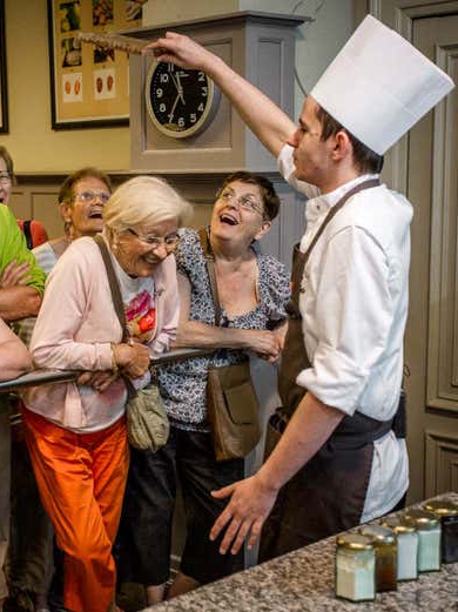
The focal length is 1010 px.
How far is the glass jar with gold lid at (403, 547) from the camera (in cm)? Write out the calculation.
Edges: (396, 516), (412, 580)
True size: about 10.5 cm
Apparent size = sqrt((412 - 396)^2 + (580 - 516)^2) = 66 px
Depth = focal length * true size / apparent size = 1010 * 10.5 / 66 = 160.7 cm
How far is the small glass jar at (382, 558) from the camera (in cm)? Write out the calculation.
Edges: (375, 525), (392, 591)
True size: about 10.6 cm
Apparent size = sqrt((392 - 375)^2 + (591 - 525)^2) = 68 px
Depth = focal length * true size / apparent size = 1010 * 10.6 / 68 = 157.4 cm
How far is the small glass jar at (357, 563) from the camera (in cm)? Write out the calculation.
Edges: (354, 532), (355, 602)
True size: about 10.7 cm
Apparent size = sqrt((355 - 354)^2 + (602 - 532)^2) = 70 px
Depth = focal length * true size / apparent size = 1010 * 10.7 / 70 = 154.4 cm
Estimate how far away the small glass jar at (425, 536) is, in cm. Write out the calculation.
Edges: (418, 508), (435, 571)
True size: about 10.7 cm
Apparent size = sqrt((435 - 418)^2 + (571 - 508)^2) = 65 px
Depth = focal length * true size / apparent size = 1010 * 10.7 / 65 = 166.3 cm
